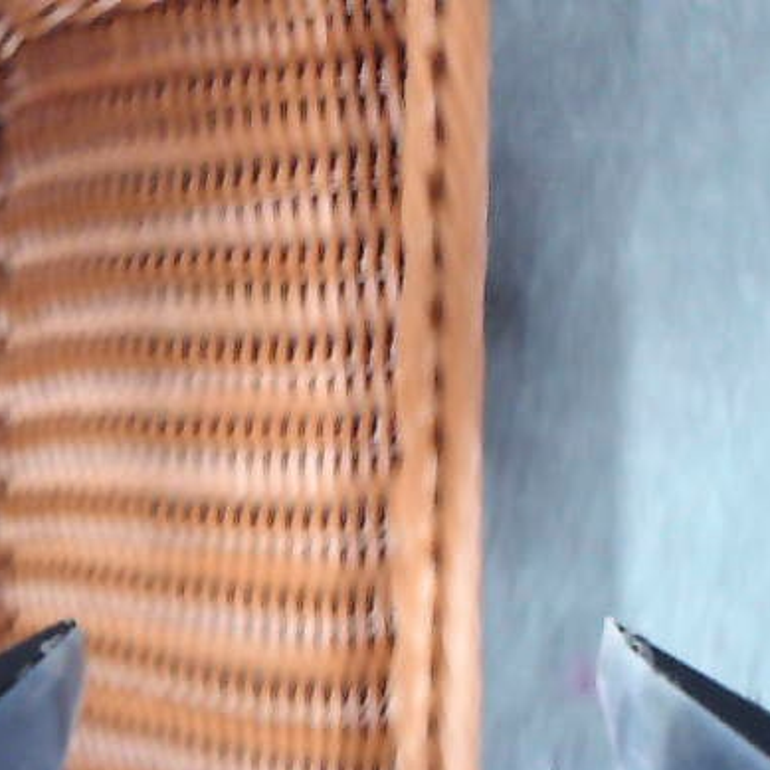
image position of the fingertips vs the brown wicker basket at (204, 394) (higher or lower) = lower
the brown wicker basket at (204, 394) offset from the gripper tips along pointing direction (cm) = 11.4
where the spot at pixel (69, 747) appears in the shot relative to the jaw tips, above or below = below
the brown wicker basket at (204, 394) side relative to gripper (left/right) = left
